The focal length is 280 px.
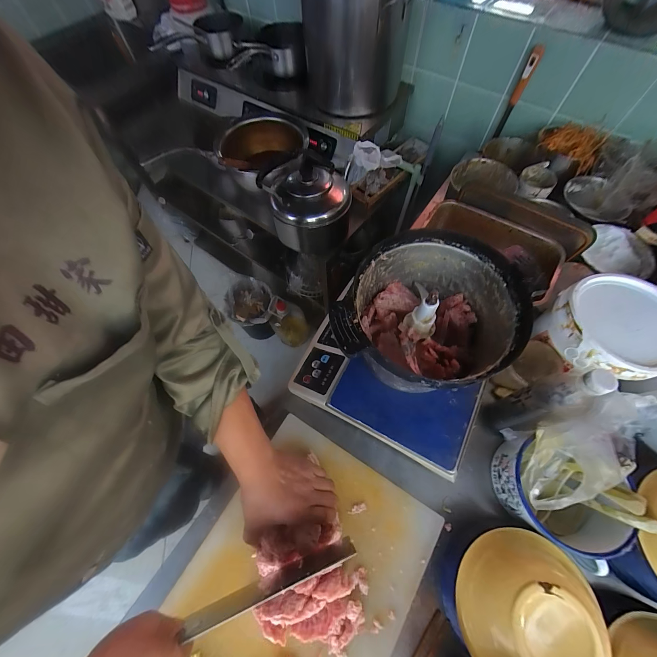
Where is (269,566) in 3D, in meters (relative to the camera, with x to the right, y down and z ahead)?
(-0.086, 0.350, 0.407)

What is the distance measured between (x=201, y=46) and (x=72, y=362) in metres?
1.39

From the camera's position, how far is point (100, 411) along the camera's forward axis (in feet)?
0.63

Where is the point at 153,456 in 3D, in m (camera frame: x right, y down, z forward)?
(-0.189, 0.138, 0.300)

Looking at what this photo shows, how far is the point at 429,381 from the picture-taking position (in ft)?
1.04

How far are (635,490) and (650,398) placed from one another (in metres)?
0.14

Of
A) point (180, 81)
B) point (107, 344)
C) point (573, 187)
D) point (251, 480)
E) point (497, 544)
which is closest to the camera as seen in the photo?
point (107, 344)

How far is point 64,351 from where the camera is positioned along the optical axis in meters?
0.16

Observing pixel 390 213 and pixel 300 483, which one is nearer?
pixel 300 483

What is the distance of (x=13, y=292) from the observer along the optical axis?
0.14 metres

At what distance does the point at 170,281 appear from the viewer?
0.829 ft

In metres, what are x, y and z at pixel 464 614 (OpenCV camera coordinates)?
(0.199, 0.419, 0.405)

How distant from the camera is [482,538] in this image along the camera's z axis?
42.5 centimetres

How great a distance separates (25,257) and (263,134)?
91.8 centimetres

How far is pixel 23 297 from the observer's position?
0.15 metres

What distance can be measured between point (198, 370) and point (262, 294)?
38.57 inches

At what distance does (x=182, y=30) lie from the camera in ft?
3.38

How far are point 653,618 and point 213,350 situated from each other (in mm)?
712

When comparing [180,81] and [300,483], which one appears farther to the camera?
[180,81]

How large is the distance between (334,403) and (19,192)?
0.41m

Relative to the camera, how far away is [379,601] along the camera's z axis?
0.43 m

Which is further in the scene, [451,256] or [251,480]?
[451,256]

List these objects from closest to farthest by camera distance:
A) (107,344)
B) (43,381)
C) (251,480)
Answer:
(43,381) < (107,344) < (251,480)
